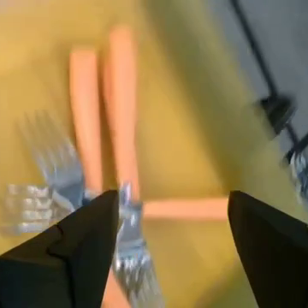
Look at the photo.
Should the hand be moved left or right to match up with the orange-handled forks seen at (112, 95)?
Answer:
Left.
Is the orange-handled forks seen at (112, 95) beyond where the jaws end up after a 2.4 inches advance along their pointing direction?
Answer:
Yes.
